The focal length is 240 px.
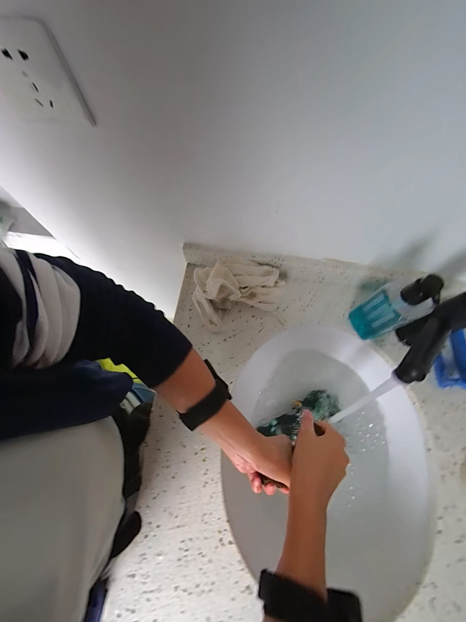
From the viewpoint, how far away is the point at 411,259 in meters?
0.408

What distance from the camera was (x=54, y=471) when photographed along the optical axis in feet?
0.555

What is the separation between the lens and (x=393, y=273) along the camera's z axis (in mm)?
433

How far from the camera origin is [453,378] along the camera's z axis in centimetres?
39.5

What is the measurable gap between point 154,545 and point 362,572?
0.293m

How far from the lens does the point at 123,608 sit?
0.310 metres

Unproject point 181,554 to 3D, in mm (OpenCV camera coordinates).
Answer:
(-70, 329, 330)

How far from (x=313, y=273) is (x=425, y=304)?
0.589 ft

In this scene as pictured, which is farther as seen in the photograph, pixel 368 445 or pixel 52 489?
pixel 368 445

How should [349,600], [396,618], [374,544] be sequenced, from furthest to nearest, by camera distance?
1. [374,544]
2. [396,618]
3. [349,600]

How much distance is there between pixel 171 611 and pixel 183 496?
0.121m

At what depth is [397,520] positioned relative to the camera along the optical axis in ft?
1.224

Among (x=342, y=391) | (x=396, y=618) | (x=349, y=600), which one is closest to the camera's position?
(x=349, y=600)

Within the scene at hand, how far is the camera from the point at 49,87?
0.784ft

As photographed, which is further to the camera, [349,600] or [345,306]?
[345,306]

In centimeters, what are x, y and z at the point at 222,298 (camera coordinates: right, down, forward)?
(-1.9, -2.2, 44.0)

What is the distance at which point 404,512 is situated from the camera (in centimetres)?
37.8

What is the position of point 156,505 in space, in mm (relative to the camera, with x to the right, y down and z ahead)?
(-110, 279, 349)

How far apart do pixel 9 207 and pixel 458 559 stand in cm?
99.3

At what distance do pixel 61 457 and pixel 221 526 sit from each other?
0.907ft

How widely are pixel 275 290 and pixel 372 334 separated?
17.6 centimetres

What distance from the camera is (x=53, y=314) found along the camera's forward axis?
0.602 ft
